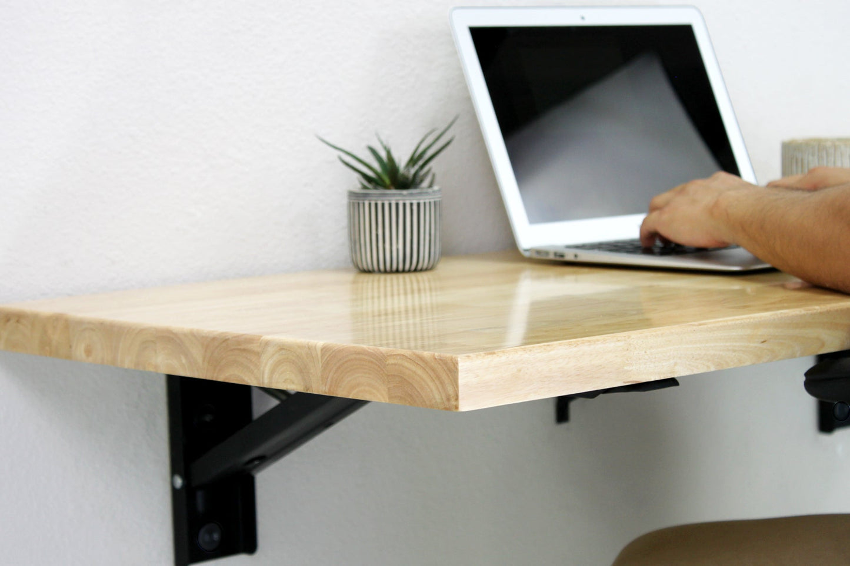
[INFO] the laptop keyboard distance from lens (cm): 122.2
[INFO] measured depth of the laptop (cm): 131.1
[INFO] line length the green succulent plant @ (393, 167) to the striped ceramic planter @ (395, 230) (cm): 5.5
